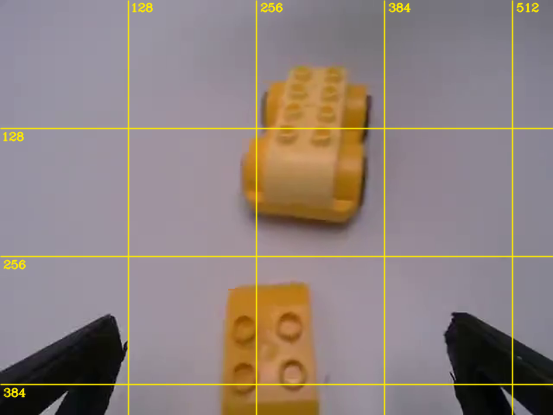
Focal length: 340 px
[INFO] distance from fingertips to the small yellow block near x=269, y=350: 3 cm
